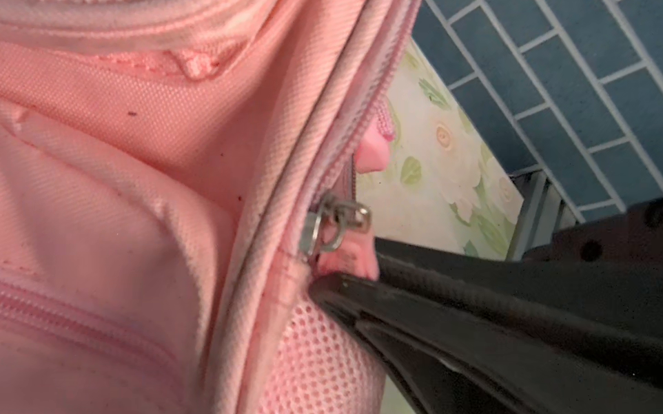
Operator: Checking: how far is the spot at x=179, y=46 from my camera right now in inches?
Robot: 3.2
Operator: Checking: how far is the spot at x=499, y=313 from my camera right now in inches?
Robot: 4.8
Operator: Checking: how far is the spot at x=535, y=138 from my camera right now in inches?
Robot: 23.7
Operator: Checking: how far is the spot at x=47, y=69 from my camera right now in inches?
Robot: 3.5
